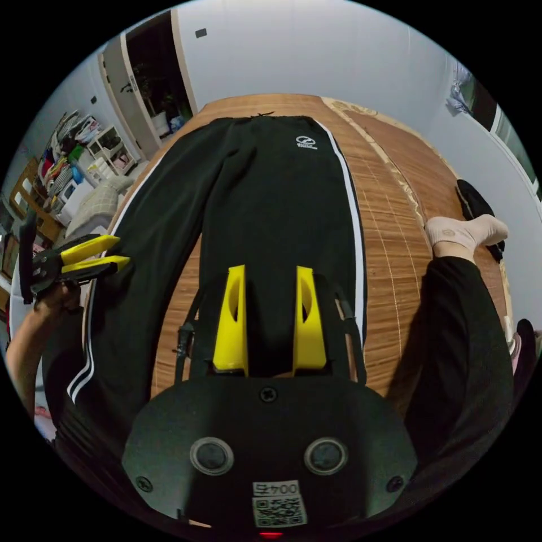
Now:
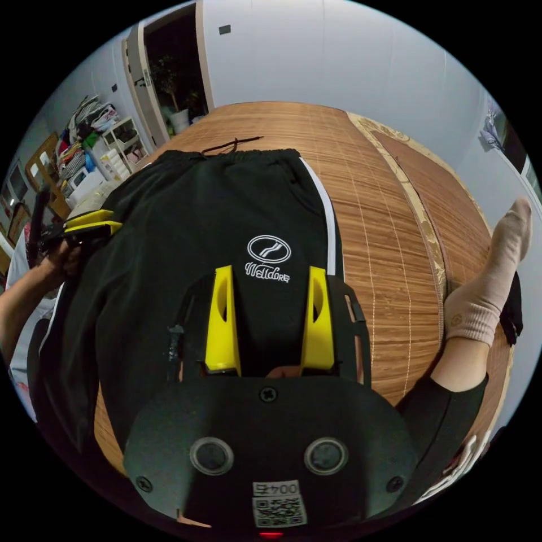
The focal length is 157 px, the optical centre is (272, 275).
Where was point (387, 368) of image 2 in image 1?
[384, 224]
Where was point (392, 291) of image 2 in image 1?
[372, 190]
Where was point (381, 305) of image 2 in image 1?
[368, 195]
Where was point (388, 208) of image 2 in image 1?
[360, 155]
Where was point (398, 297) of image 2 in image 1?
[377, 193]
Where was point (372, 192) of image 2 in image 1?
[349, 147]
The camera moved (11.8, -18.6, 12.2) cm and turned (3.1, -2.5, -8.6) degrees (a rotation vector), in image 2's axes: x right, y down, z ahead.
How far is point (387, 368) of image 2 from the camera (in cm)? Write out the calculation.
Same point in image 1: (384, 224)
Lens distortion: too large to triangulate
Estimated depth ≈ 16.1 cm
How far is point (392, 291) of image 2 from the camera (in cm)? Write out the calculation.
Same point in image 1: (372, 190)
Lens distortion: too large to triangulate
Estimated depth ≈ 20.2 cm
